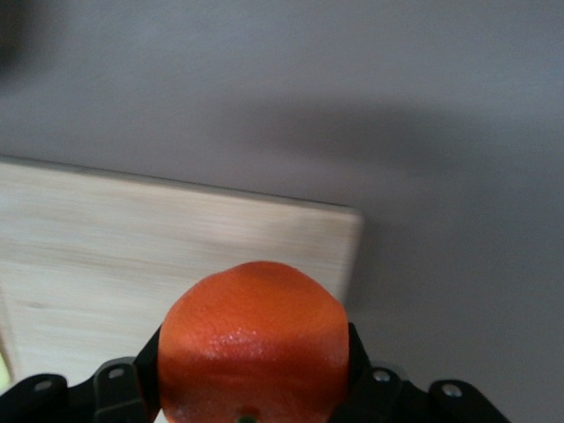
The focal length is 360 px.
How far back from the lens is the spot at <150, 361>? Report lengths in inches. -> 4.9 in or so.
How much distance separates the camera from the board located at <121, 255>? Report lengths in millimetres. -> I'd say 249 mm.
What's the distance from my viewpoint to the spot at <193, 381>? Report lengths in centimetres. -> Around 11.2 cm.
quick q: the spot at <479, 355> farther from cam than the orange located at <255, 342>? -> yes
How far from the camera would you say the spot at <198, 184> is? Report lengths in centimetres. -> Its depth is about 24.3 cm.
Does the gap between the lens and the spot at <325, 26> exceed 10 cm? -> yes
